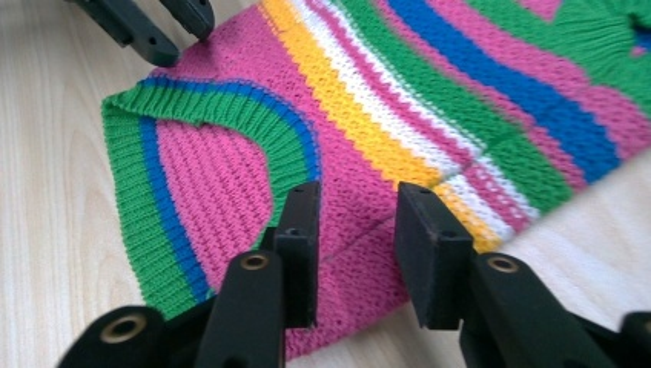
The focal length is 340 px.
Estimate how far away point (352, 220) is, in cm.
11.0
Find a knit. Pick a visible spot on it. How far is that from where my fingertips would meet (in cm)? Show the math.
Where the fingertips would meet: pixel (351, 203), depth ≈ 11.2 cm
Knit: pixel (475, 98), depth ≈ 12.8 cm
Forward = object depth - fingertip depth = 12.8 - 11.2 = 1.6 cm
Right of the fingertips ≈ 4.9 cm
Down from the fingertips ≈ -3.9 cm
Total distance = √(forward² + right² + down²) = √(1.6² + 4.9² + (-3.9)²) = 6.5 cm
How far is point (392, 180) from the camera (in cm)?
12.2
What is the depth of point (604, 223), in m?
0.111
